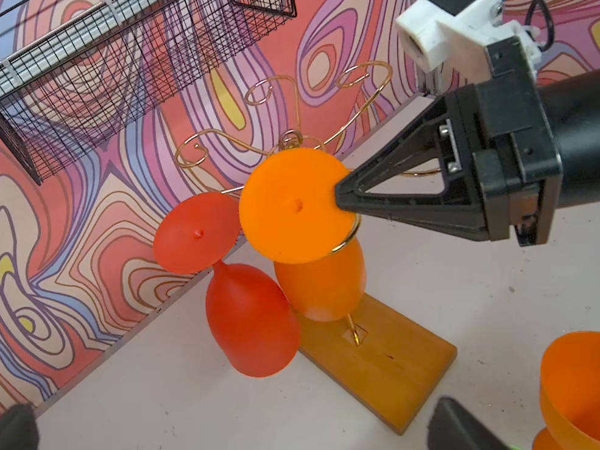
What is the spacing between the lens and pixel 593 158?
20.2 cm

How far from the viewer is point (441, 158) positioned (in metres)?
0.235

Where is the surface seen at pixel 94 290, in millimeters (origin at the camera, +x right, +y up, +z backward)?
(-358, -107, -666)

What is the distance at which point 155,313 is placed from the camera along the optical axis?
75.2cm

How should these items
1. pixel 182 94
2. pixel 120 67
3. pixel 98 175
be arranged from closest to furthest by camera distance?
pixel 120 67 → pixel 98 175 → pixel 182 94

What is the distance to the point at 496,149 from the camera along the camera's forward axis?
19.5 cm

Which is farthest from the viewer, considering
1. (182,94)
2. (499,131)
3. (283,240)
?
(182,94)

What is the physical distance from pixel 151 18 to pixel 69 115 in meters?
0.181

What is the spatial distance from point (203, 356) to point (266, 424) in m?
0.151

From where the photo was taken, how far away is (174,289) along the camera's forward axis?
77.3 centimetres

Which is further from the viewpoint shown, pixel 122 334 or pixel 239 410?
pixel 122 334

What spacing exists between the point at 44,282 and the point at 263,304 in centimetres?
44.4

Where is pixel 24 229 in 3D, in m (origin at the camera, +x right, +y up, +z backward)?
(-0.418, -0.009, -0.554)

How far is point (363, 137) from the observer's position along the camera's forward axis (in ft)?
3.015

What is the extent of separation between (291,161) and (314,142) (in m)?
0.600

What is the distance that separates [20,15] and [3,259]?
330mm

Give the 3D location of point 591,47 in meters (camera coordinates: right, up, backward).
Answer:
(0.451, 0.267, -0.733)

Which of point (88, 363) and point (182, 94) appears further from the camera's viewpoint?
point (88, 363)

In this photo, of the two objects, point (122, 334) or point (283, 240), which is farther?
point (122, 334)

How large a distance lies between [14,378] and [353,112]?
80.4 cm

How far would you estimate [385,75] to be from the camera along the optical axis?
923 mm

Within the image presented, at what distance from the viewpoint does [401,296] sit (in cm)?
63.9

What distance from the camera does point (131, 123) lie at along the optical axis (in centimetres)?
60.4
